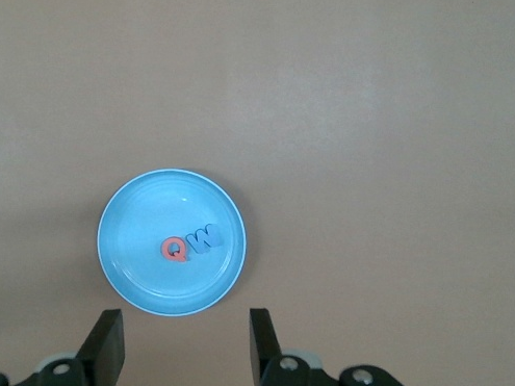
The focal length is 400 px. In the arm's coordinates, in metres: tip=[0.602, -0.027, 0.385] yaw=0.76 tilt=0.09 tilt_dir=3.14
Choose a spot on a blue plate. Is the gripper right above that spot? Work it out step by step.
Blue plate: pixel (172, 242)
Going straight down, the gripper lands at: (220, 208)
Error right in the image ≈ -0.066 m
Error up in the image ≈ -0.046 m
Image right, in the arm's axes = (cos(yaw), sin(yaw)) = (cos(0.76), sin(0.76)) = (0.725, 0.689)
Image up, in the arm's axes = (-sin(yaw), cos(yaw)) = (-0.689, 0.725)
Move = error right × image right + error up × image up = -0.066 × (0.725, 0.689) + (-0.046) × (-0.689, 0.725) = (-0.016, -0.079) m
New position = tip + move = (0.602, -0.027) + (-0.016, -0.079) = (0.586, -0.106) m
Distance to move = √((-0.016)² + (-0.079)²) = 0.081 m
Lined up (within 0.02 m)? 0.081 ≥ 0.02, so no
